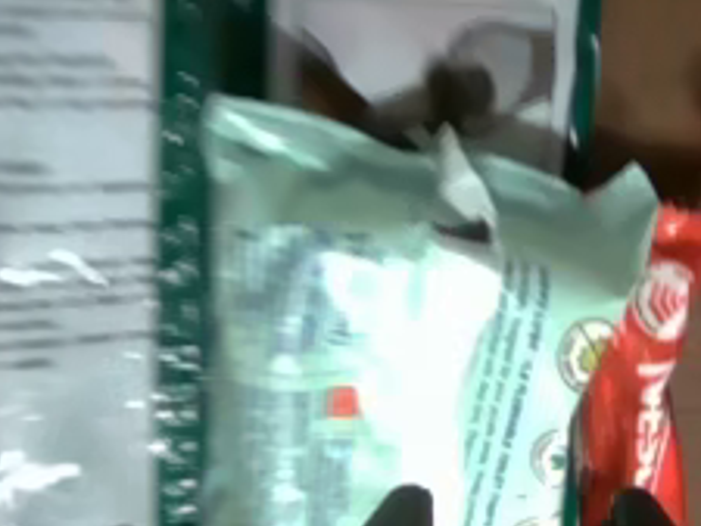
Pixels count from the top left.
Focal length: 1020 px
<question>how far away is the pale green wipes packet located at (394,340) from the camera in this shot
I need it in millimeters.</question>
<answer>172 millimeters</answer>
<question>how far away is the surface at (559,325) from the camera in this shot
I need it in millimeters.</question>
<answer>173 millimeters</answer>
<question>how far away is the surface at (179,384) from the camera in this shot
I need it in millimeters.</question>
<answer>198 millimeters</answer>
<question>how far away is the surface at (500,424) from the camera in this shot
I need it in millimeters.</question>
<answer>178 millimeters</answer>
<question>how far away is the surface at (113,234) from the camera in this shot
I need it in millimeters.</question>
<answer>191 millimeters</answer>
